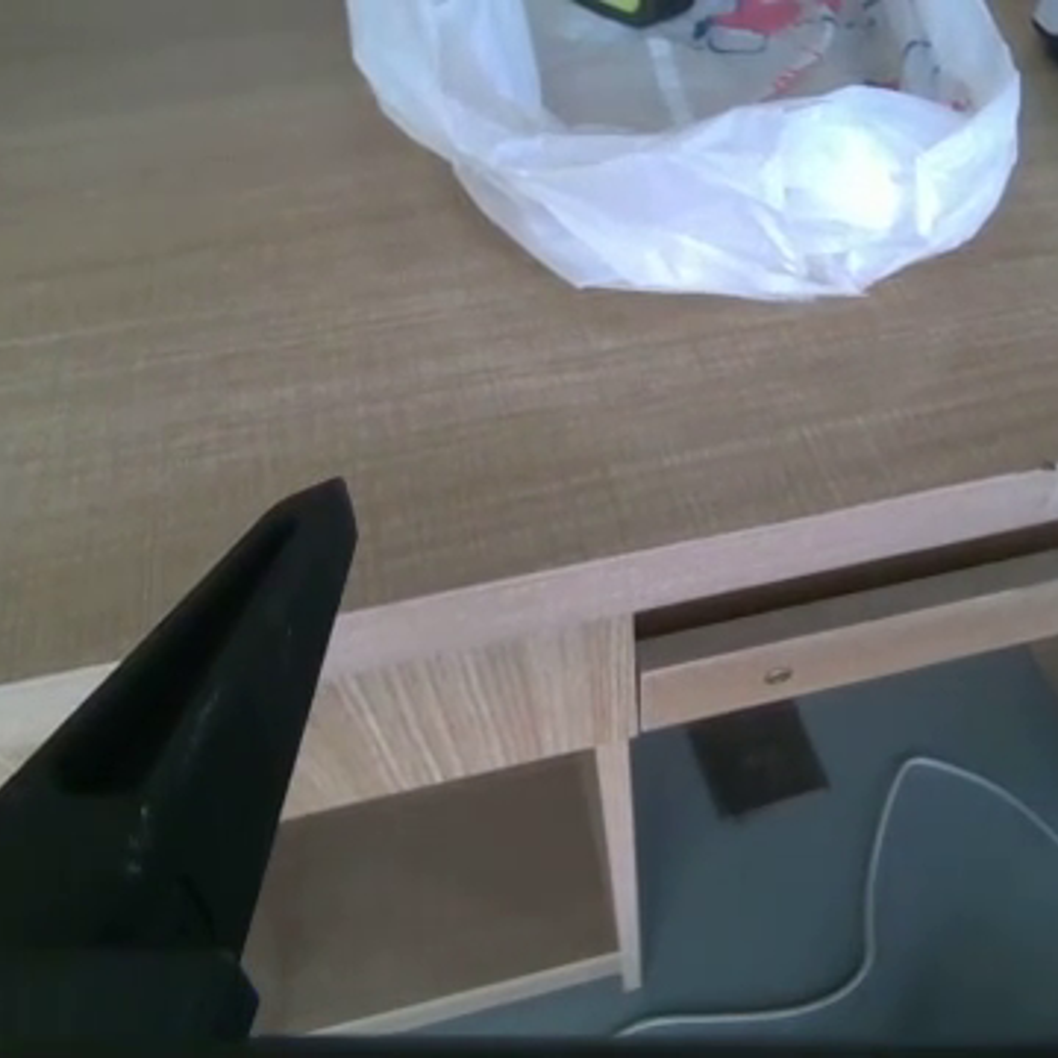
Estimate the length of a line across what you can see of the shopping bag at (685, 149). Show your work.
Physical size ≈ 18.2 cm
Opposite edges: (427, 149), (1018, 149)
Apparent size = 1018 - 427 = 591 px
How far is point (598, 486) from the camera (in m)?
0.274
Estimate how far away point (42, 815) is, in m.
0.076
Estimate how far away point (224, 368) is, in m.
0.300
